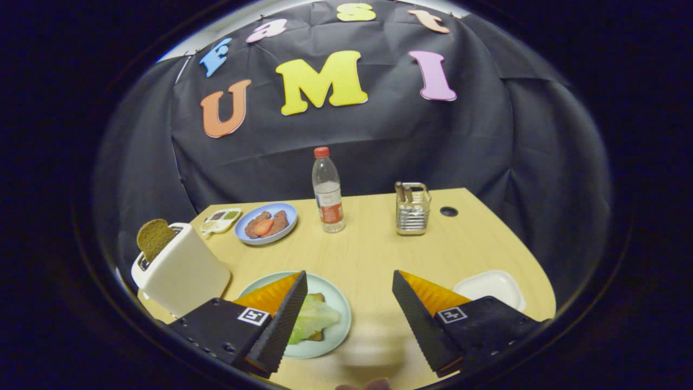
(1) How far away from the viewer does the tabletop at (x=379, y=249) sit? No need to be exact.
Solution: Depth: 37 cm.
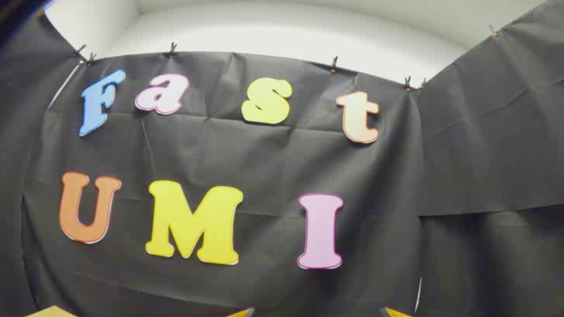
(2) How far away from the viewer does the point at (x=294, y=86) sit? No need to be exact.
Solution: Depth: 106 cm.
